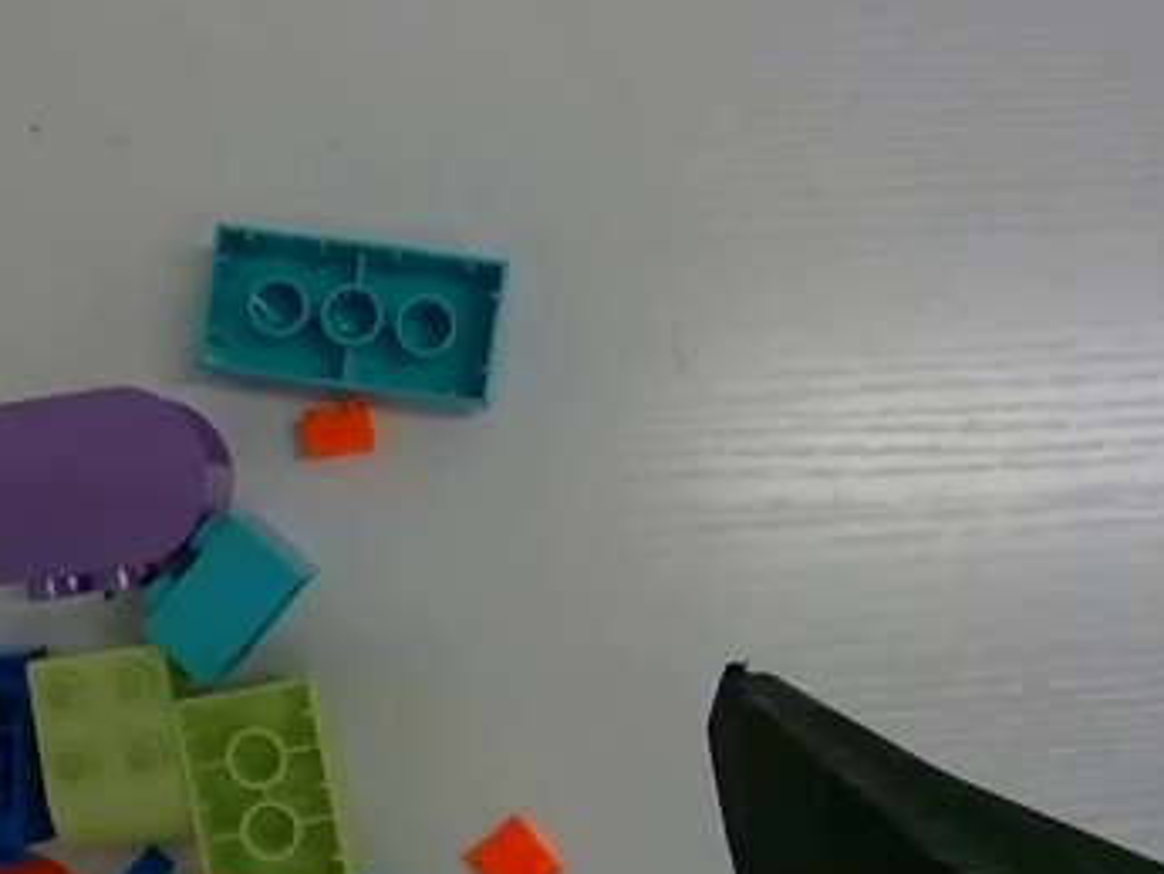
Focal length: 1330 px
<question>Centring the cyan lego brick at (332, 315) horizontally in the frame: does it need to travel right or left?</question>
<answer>Right</answer>
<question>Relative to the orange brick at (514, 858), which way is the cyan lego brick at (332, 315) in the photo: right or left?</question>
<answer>Left</answer>
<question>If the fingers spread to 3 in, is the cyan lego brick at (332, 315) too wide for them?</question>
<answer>Nope</answer>
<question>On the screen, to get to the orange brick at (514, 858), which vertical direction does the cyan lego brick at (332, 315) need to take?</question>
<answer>Down</answer>
